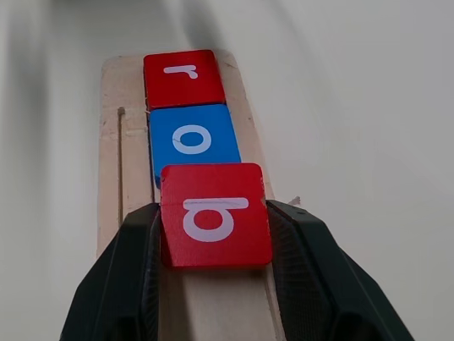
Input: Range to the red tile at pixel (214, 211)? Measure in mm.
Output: 94
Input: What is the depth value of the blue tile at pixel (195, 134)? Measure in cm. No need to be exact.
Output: 12
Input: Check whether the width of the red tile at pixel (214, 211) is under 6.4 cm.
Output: Yes.
